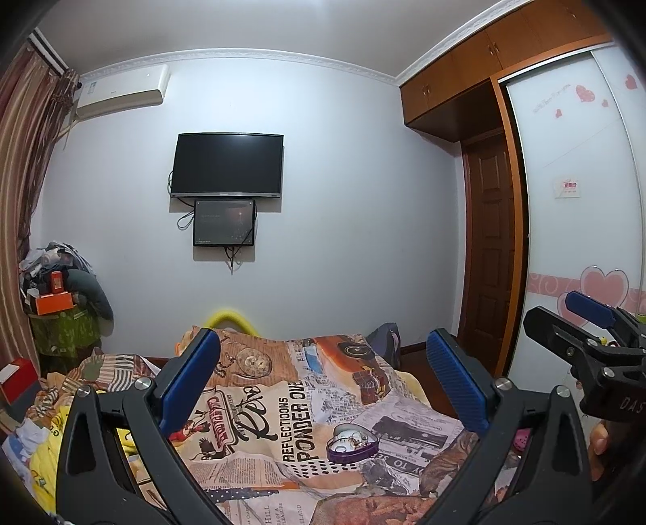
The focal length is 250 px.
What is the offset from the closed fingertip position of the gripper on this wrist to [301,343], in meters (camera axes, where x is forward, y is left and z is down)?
(0.942, 0.097, 0.339)

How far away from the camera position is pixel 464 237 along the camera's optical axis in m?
2.112

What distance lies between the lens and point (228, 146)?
1.402 meters

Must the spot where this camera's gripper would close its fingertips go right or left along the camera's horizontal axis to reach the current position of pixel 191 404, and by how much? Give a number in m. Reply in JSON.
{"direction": "left", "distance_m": 0.054}

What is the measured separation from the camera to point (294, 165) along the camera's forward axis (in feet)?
5.332

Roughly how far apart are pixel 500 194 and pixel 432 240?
0.758 meters

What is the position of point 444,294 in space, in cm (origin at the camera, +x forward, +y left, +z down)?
(216.1, -115.8, 32.2)

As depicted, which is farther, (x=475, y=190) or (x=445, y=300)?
(x=445, y=300)

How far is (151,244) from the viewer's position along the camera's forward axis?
1344 mm

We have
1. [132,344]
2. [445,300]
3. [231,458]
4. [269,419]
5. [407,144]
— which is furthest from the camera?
[445,300]

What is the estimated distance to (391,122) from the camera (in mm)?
1861

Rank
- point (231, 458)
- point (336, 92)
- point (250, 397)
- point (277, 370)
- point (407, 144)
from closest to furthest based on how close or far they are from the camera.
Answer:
point (231, 458) → point (250, 397) → point (277, 370) → point (336, 92) → point (407, 144)

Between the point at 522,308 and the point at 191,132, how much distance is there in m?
2.252

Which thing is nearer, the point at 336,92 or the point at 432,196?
the point at 336,92

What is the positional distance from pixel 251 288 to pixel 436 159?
6.470ft

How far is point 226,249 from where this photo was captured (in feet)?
4.982

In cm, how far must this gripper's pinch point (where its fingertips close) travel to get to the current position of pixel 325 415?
49.9

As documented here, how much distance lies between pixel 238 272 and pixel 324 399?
1.163 meters

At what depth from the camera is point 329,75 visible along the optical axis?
65.09 inches

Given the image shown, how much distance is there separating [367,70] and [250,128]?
1204 millimetres

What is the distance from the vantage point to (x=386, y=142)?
6.080 feet

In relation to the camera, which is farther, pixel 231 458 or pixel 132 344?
pixel 132 344

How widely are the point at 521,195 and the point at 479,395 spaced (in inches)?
54.15

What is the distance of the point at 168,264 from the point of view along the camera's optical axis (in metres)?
1.392

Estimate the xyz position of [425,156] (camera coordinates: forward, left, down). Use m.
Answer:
(1.999, -0.936, -0.948)

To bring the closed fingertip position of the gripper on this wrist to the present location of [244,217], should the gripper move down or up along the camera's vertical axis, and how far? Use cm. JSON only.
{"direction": "up", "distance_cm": 29.9}

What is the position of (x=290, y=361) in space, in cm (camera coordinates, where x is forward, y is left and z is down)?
(88.9, 12.8, 38.7)
